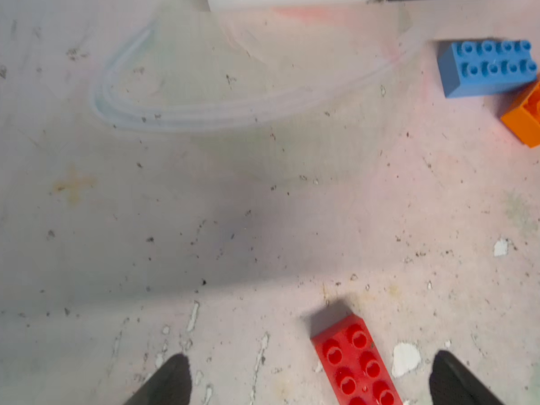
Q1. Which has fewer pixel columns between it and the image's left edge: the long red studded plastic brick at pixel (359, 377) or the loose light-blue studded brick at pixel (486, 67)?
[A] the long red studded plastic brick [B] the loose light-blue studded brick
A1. [A] the long red studded plastic brick

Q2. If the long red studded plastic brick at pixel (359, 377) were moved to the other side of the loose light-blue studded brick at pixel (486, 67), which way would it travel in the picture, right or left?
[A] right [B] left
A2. [A] right

